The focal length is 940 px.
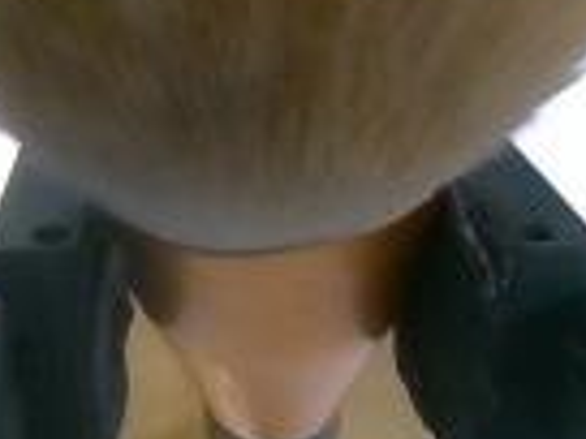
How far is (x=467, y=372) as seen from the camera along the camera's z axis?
0.084 m

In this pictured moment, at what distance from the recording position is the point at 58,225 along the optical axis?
0.079 metres

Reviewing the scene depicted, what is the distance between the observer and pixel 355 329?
0.307 feet

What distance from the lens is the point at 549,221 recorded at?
84 millimetres

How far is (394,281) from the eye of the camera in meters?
0.094

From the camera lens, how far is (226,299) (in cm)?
8.6

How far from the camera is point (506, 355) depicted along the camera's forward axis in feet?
0.267

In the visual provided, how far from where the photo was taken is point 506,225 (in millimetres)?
82
